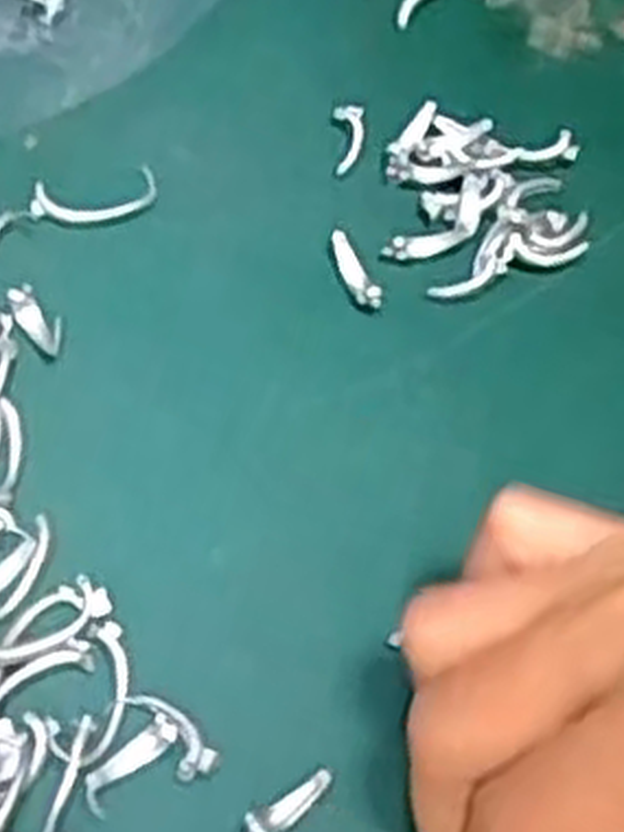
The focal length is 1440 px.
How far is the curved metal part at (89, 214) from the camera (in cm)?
35.6
